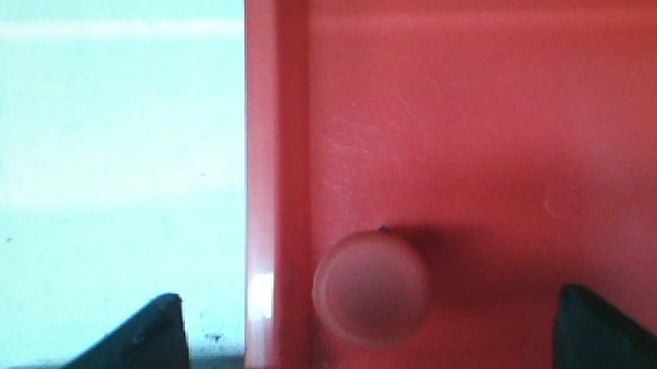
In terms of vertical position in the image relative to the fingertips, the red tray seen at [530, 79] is further up.
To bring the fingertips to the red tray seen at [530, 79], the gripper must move 70 millimeters right, 15 millimeters up and 174 millimeters forward.
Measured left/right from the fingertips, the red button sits 3 millimeters left.
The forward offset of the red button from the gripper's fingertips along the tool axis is 65 millimeters.
